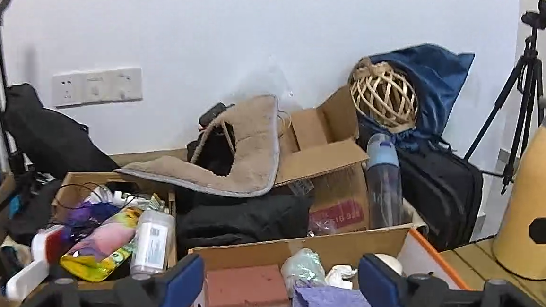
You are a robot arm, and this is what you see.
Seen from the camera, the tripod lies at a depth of 0.867 metres.
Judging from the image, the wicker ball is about 0.212 metres long.
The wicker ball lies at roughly 0.889 metres from the camera.
